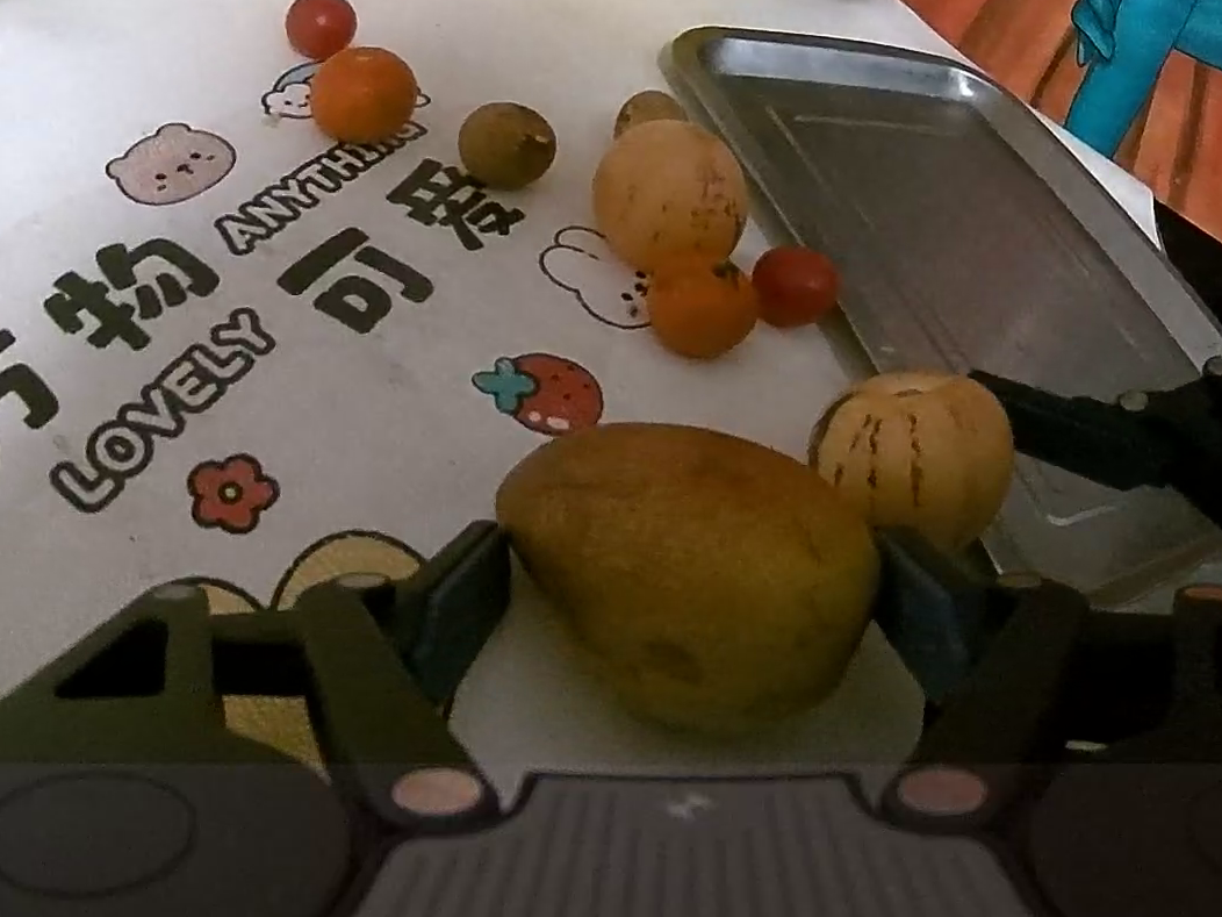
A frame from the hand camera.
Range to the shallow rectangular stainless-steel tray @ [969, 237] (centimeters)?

Its depth is about 34.0cm.

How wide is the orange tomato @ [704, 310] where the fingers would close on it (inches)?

The orange tomato @ [704, 310]: about 1.1in.

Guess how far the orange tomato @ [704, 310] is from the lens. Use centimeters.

It's 22.1cm away.

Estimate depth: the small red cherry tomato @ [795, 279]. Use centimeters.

It's 24.4cm away.

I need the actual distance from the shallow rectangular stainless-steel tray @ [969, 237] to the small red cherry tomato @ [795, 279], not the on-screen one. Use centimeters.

approx 13.0cm

